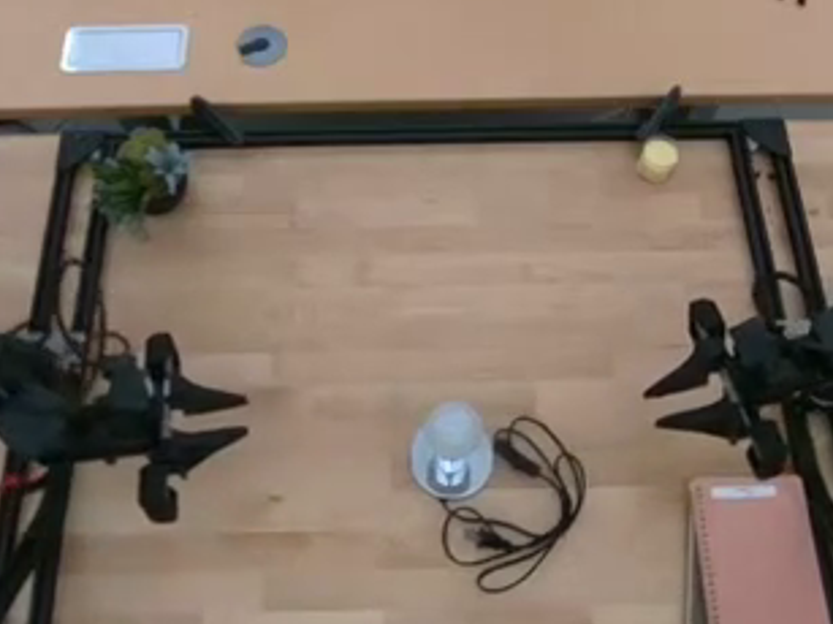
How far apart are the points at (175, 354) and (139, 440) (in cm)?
12.0
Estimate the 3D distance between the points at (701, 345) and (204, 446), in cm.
50.5
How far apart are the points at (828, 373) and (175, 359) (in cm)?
66.7
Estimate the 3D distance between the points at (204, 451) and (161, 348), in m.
0.115
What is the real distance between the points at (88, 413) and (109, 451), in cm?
4.3
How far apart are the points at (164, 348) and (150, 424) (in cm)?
7.7
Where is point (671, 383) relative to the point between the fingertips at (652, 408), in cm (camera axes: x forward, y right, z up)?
0.8, 2.2, 2.4
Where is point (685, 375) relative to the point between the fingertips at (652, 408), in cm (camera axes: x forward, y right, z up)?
0.5, 3.5, 3.2
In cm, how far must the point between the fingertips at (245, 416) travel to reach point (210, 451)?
4.8
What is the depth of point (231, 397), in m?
0.875
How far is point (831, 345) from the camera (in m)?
0.772
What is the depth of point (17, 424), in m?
0.759
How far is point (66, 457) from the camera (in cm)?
83.4
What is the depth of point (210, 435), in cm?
84.6
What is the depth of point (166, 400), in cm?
87.5
